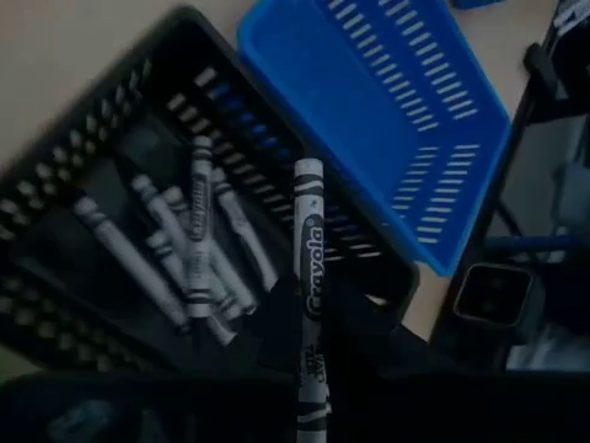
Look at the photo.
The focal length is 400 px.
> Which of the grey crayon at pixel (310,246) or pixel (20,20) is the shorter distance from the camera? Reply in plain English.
The closer one is the grey crayon at pixel (310,246).
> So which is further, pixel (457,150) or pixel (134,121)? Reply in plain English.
Pixel (457,150) is further.
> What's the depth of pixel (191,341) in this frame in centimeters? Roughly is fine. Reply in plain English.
About 18 centimeters from the camera.
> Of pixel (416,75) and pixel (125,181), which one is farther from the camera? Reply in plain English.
Pixel (416,75) is the farther one.
